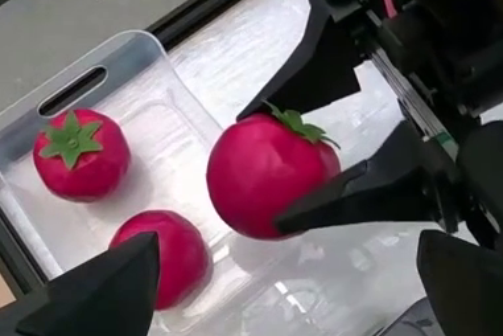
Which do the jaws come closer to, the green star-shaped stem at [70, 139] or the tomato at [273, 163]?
tomato
